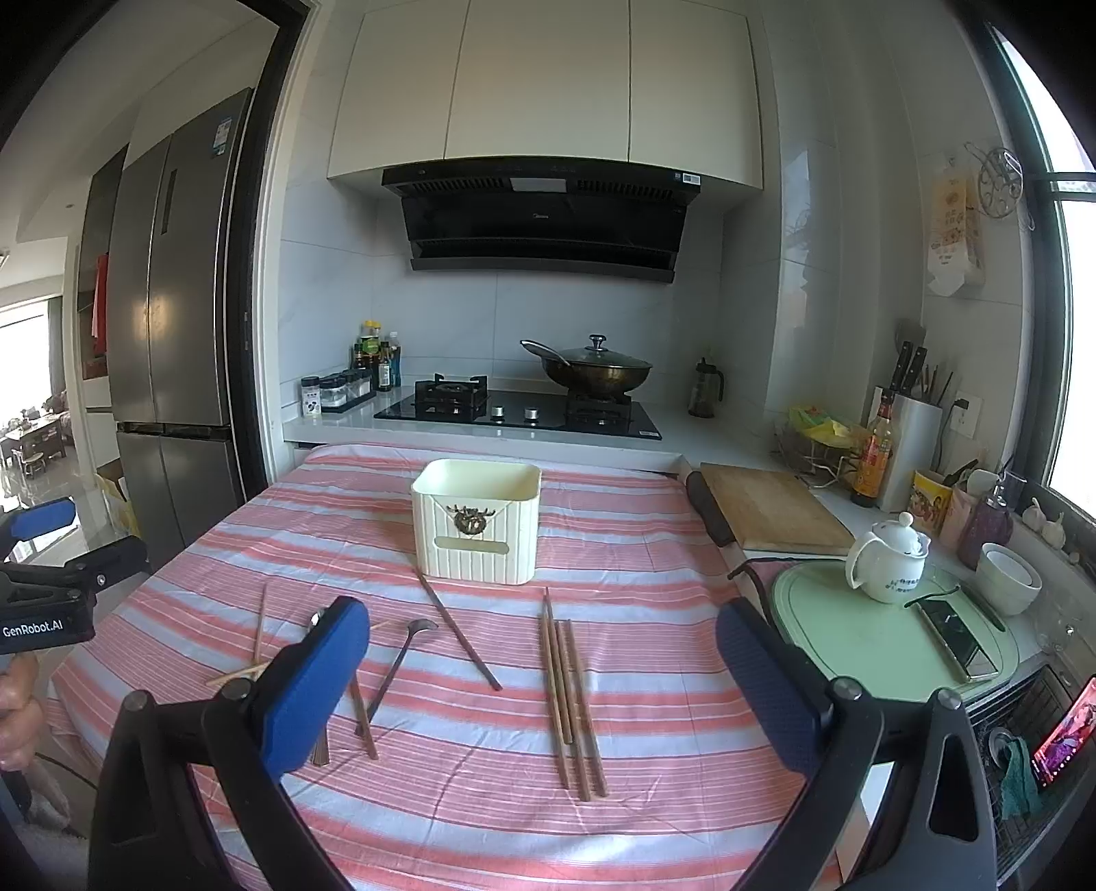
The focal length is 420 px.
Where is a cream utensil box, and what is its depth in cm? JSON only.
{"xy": [477, 512], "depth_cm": 50.6}
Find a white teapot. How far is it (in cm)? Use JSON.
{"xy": [884, 561], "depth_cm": 36.8}
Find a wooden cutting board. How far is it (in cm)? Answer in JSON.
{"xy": [770, 512], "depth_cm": 61.2}
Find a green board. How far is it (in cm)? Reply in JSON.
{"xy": [884, 645], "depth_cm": 31.7}
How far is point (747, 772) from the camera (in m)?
0.276
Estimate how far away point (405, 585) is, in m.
0.524
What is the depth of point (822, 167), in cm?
70.1
